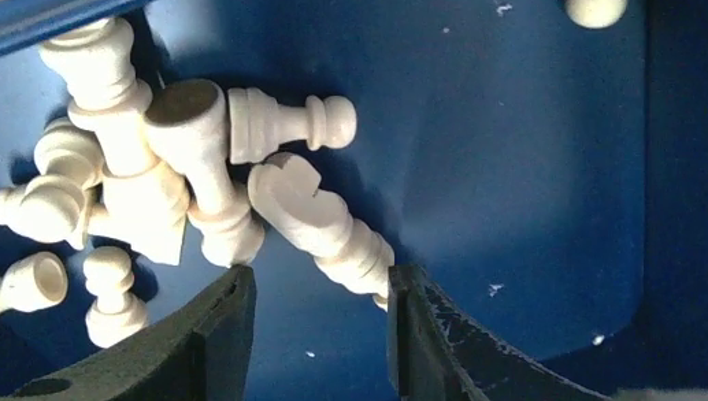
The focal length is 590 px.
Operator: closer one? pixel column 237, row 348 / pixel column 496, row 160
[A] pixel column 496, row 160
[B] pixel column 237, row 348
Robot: B
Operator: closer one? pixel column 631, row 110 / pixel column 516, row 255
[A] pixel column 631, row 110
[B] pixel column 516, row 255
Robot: A
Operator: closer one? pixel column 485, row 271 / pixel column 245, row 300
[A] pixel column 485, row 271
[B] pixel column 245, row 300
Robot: B
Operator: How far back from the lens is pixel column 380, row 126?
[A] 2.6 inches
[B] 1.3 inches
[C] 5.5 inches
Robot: C
